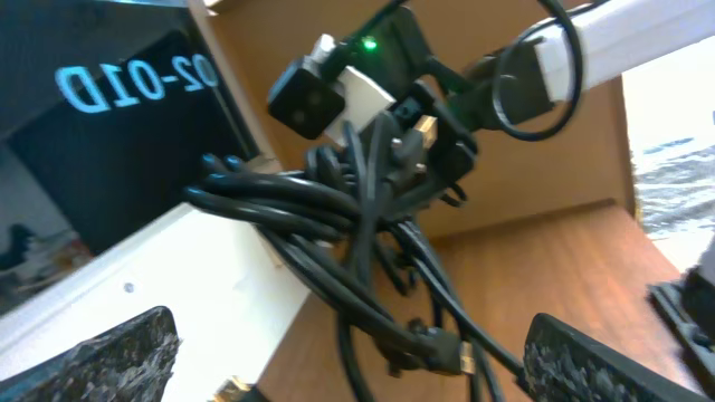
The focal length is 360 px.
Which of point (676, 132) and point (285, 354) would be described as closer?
point (285, 354)

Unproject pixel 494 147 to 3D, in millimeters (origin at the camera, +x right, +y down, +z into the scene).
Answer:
(338, -134, 899)

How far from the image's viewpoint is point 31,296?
50.0 cm

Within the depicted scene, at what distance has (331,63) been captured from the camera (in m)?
0.239

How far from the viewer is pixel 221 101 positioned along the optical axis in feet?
3.299

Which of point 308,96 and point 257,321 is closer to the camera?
point 308,96

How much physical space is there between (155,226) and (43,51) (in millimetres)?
348

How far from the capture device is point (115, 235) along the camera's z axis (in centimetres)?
63.4

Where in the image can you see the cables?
(358, 225)

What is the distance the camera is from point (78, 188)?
1.978 feet

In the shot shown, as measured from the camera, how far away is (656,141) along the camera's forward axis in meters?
2.010

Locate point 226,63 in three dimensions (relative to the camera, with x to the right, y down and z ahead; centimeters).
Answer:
(-36.8, -38.6, 100.6)

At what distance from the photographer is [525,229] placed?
89.8cm

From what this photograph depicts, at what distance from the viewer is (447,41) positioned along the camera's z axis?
83.4 cm

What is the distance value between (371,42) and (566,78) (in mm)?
153

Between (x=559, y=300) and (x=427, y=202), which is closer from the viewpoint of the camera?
(x=427, y=202)

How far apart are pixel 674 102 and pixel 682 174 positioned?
0.510 metres

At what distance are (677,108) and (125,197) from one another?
2691mm
